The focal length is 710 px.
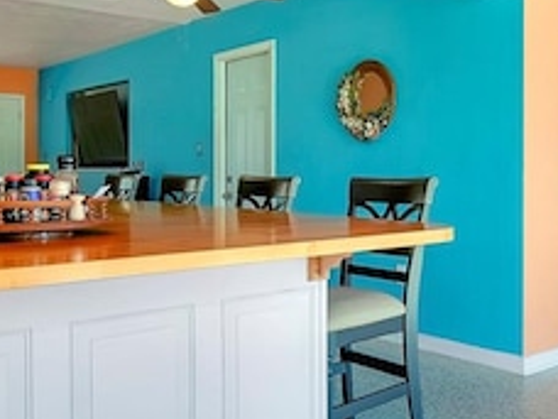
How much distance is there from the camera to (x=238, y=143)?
18.8ft

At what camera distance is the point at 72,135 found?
27.3 ft

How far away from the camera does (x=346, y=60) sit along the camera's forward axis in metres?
4.61

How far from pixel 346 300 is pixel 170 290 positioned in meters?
0.81

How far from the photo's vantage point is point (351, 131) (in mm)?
4583

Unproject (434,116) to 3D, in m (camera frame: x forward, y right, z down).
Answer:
(4.08, 0.92, -0.55)

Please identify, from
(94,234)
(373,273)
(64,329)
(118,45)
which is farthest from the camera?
(118,45)

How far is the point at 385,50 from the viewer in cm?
434

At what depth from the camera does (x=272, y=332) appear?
2094 millimetres

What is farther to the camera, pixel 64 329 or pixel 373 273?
pixel 373 273

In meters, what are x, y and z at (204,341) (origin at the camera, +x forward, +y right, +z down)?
(1.95, -0.19, 0.35)

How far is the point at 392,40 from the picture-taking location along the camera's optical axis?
429 centimetres

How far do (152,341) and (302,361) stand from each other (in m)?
0.50

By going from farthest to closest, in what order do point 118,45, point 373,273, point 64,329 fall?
point 118,45 > point 373,273 > point 64,329

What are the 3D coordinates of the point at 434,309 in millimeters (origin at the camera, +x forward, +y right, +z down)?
(4181, 937, 589)

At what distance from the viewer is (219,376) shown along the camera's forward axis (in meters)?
1.98

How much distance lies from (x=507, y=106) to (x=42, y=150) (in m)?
6.90

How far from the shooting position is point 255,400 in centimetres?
207

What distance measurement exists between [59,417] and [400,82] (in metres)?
3.09

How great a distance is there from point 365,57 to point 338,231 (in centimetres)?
261

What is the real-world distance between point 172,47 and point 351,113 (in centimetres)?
246

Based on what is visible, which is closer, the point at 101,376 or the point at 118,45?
the point at 101,376
